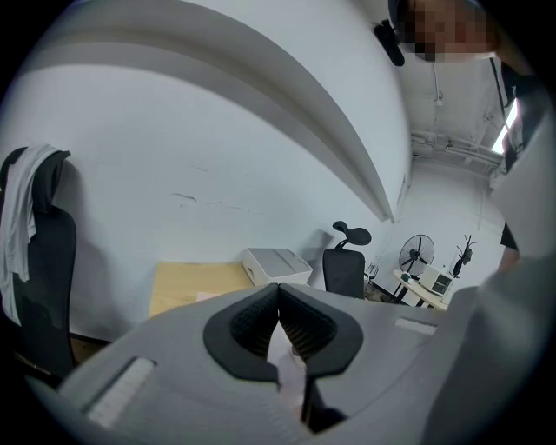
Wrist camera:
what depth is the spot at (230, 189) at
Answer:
Approx. 46.1 cm
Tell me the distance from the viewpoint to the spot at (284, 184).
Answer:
Approx. 59.1 cm
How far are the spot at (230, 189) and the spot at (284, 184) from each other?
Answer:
Approx. 24.7 cm
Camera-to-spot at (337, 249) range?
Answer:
Approx. 82.0 cm
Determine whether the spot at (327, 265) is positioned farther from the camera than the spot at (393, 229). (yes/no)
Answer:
No
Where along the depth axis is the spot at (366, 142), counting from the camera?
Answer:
Approx. 58.0 cm
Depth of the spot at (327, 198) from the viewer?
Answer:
Approx. 81.5 cm
